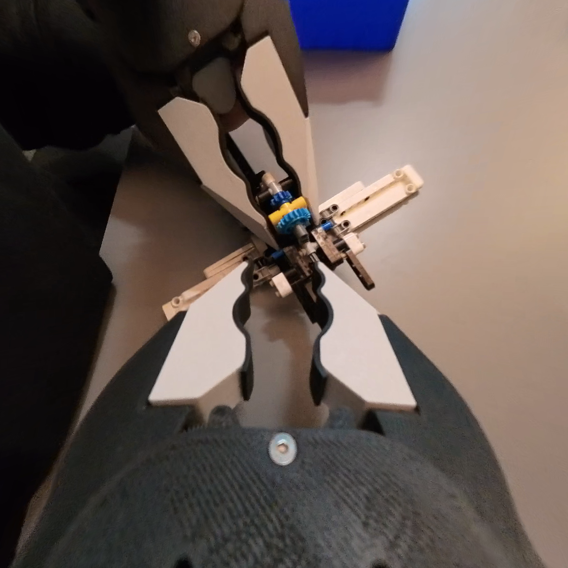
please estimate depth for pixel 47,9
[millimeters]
About 168 millimeters from the camera.
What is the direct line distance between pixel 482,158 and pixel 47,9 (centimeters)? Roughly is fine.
Estimated: 35 centimeters.
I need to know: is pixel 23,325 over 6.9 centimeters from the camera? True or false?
True
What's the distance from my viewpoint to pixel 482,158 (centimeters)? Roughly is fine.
It's 20 centimeters away.
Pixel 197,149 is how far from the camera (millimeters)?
About 135 millimeters from the camera.
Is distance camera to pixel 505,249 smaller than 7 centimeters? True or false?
False
